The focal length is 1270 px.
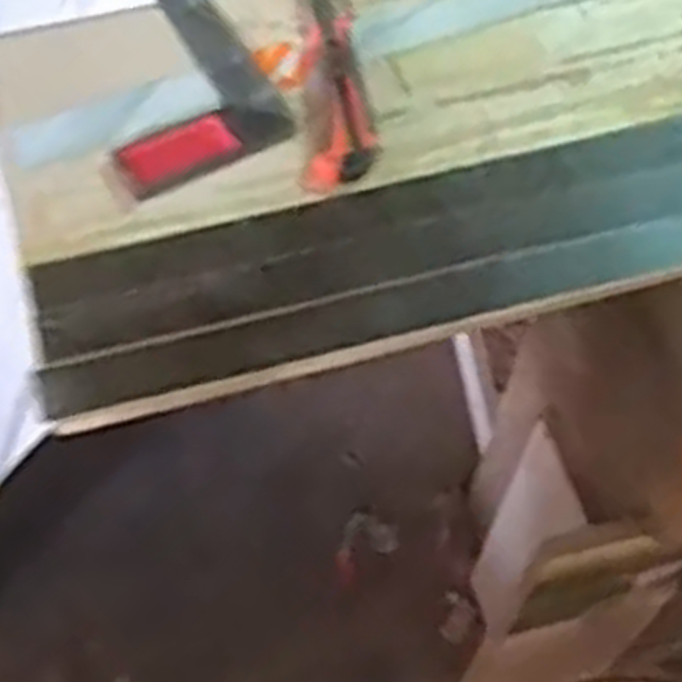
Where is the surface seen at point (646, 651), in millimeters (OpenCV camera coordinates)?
(364, 368, 1576)

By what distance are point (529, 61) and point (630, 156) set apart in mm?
105

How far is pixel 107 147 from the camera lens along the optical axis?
2.790ft

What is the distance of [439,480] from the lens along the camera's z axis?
5.318 feet

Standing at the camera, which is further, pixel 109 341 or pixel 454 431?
pixel 454 431

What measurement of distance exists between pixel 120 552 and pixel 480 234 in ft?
3.005

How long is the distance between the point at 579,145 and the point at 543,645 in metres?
0.733

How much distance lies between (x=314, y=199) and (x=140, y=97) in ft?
0.470

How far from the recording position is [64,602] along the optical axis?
1580 mm

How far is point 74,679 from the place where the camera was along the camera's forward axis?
1.470 metres

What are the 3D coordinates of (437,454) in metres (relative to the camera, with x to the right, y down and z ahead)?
(0.121, 0.141, 1.626)

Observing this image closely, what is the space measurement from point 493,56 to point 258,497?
85.4 centimetres

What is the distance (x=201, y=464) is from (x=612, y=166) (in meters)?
0.882

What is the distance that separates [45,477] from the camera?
5.248 ft

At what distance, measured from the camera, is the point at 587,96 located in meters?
0.896

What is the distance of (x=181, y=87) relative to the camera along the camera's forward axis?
86.7 cm

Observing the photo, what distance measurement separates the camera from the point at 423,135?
0.873 m

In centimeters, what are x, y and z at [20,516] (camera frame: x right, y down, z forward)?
(-40.2, 21.9, 159.4)

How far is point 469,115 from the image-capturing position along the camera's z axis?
2.905ft
